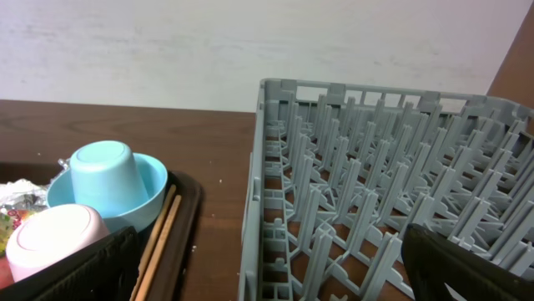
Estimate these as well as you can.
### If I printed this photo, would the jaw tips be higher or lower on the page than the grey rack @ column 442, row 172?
Lower

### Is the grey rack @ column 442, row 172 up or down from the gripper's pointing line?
Down

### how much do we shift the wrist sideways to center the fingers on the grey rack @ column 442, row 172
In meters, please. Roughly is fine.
Right by 0.20m

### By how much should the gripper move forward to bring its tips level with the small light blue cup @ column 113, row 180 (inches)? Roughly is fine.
6in

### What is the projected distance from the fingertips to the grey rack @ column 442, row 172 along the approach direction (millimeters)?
197mm

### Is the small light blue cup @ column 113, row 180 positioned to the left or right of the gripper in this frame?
Left

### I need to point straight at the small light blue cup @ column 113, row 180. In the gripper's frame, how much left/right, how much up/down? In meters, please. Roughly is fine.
Left by 0.15m and down by 0.06m

